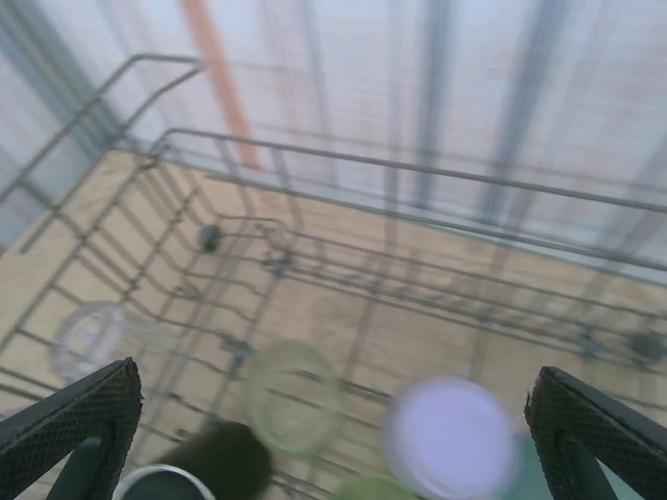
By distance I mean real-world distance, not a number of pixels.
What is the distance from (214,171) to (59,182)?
271 mm

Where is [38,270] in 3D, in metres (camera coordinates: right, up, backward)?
(-0.394, -0.031, -0.547)

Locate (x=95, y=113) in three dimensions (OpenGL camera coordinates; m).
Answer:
(-0.387, 0.221, -0.668)

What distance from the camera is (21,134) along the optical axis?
1.978 feet

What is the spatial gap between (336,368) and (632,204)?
338 mm

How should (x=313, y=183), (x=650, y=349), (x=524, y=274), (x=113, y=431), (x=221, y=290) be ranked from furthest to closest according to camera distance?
(x=313, y=183)
(x=221, y=290)
(x=524, y=274)
(x=650, y=349)
(x=113, y=431)

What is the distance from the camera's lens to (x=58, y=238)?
1.889ft

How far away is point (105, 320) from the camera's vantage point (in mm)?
335

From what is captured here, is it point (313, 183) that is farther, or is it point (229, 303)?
point (313, 183)

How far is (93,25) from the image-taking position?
52.7cm

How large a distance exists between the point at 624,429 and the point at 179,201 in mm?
589

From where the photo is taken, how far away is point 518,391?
38.7 cm

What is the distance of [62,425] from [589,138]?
1.447ft

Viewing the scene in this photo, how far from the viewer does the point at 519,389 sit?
0.388m

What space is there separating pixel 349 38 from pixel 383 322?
291mm

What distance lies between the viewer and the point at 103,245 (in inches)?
21.99

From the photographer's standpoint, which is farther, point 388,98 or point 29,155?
point 29,155

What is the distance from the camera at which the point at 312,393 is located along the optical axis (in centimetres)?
41.0

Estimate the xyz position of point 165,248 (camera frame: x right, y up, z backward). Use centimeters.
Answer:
(-21.9, -0.1, -54.1)

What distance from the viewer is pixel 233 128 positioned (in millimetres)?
577

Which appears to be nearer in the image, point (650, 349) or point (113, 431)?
point (113, 431)

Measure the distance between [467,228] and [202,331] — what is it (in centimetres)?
34.4

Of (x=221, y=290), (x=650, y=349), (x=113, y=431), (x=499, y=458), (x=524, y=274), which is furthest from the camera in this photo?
(x=221, y=290)
